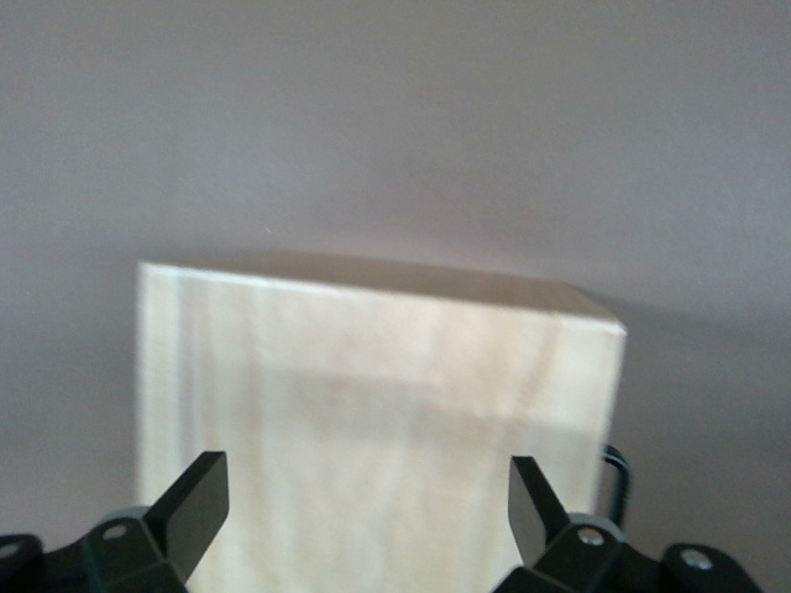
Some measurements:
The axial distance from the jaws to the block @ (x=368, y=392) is 9cm.
